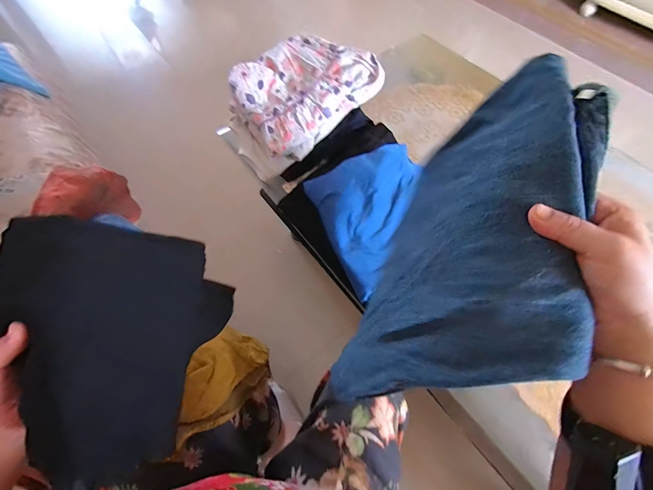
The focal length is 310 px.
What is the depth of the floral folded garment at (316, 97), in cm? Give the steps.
Edges: (264, 146), (371, 52)
True size ≈ 30.6 cm
Size in the image = √((371 − 264)² + (146 − 52)²) = 142 px
Distance from the camera = focal length × true size / size in the image = 310 × 30.6 / 142 = 66.8 cm
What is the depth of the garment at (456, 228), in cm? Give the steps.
Edges: (537, 55), (537, 381)
True size ≈ 32.5 cm
Size in the image = 381 − 55 = 326 px
Distance from the camera = focal length × true size / size in the image = 310 × 32.5 / 326 = 30.9 cm
